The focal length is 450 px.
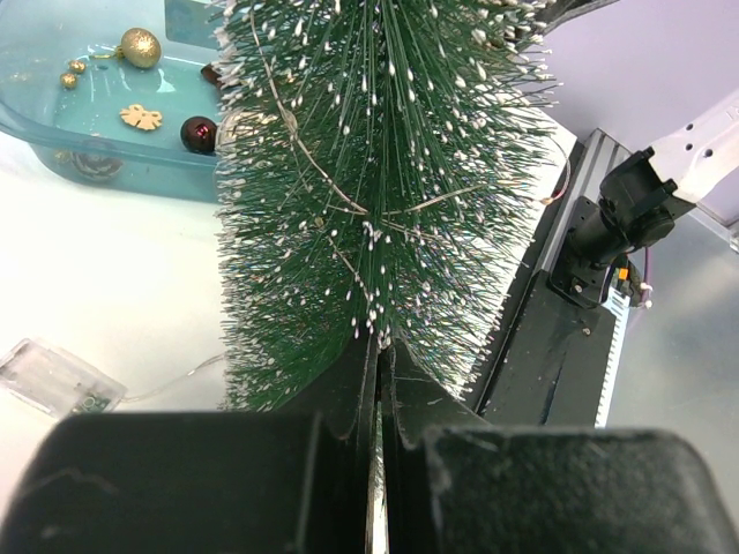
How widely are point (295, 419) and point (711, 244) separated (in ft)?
2.986

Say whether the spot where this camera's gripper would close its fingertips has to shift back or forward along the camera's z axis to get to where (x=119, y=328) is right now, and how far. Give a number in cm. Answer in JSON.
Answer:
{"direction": "forward", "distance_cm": 20.4}

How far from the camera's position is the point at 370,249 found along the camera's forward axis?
0.124 m

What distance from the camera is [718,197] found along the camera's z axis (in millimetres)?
769

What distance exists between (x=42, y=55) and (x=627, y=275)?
28.92 inches

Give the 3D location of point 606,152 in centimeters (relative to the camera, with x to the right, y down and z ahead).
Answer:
(39.7, -21.4, 76.7)

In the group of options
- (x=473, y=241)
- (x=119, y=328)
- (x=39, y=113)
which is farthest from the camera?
(x=39, y=113)

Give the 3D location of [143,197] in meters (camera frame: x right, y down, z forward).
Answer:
(-0.215, -0.074, 0.416)

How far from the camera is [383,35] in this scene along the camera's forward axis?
0.336 feet

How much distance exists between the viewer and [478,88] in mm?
109

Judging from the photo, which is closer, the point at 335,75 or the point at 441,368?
the point at 335,75

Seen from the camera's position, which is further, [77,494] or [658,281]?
[658,281]

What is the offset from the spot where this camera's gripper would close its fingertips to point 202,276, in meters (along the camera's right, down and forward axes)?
(-0.154, -0.020, 0.250)

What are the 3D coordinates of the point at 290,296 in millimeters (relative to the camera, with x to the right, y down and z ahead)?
(-26, 6, 137)

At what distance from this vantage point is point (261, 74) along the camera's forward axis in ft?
0.355

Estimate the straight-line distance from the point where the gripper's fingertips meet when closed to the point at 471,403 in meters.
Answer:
0.318

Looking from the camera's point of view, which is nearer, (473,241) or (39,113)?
(473,241)

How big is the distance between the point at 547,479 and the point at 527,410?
0.454 m

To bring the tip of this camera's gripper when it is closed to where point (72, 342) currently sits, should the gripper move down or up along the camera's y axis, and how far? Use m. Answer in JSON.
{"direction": "down", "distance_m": 0.029}

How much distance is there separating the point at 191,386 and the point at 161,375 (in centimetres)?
2.4

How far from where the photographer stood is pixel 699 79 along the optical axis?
67.9cm

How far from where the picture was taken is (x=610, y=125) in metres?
0.788

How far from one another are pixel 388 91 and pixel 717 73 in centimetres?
79.7

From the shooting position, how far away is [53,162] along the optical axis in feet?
1.209

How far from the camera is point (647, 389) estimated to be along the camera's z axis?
20.53 inches

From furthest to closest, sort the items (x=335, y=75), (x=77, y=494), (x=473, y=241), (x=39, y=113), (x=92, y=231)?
(x=39, y=113), (x=92, y=231), (x=473, y=241), (x=335, y=75), (x=77, y=494)

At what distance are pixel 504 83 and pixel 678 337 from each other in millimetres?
619
